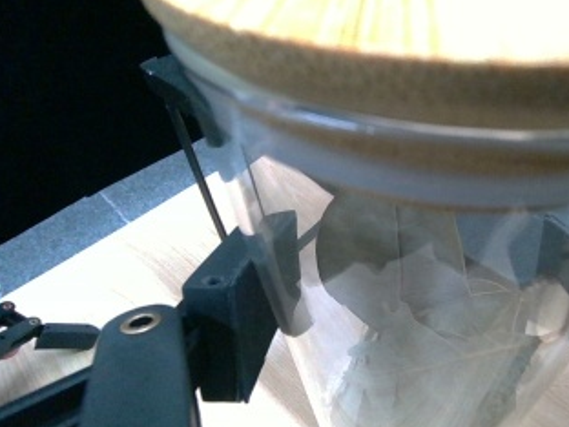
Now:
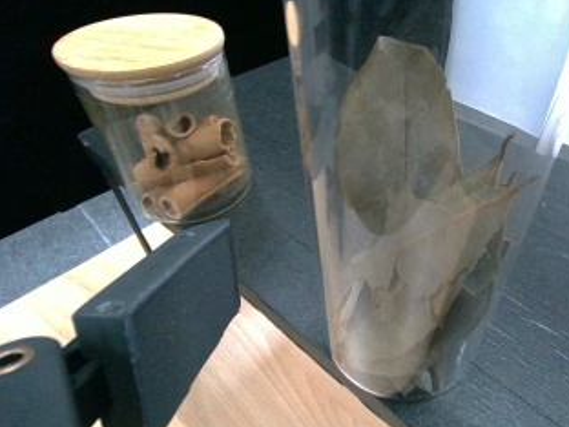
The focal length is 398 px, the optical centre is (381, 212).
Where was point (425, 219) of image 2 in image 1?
moved
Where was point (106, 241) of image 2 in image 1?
[127, 223]
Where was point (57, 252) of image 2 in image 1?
[80, 236]
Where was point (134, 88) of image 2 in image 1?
out of view
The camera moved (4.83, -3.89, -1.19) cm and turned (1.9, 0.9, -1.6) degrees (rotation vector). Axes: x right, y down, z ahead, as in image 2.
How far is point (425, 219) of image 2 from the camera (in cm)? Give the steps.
In image 1: it moved, so can't triangulate
Depth by eye ≈ 9.7 cm
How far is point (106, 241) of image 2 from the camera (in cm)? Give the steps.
In image 1: (127, 223)
Lens distortion: small
Corrected for the turn = (127, 223) rotated by (-1.9, -0.9, 1.6) degrees = (117, 229)
Shift in y = 229 - 241 = -12 px
Pixels from centre = 229 - 212 = 17 px
Depth = (focal length × move down - pixels from centre × move ahead) / shift = (398 × (-3.89) - 17 × (-1.19)) / (-12) = (-1548.22 - (-20.23)) / (-12) = -1527.99 / (-12) = 127.3 cm
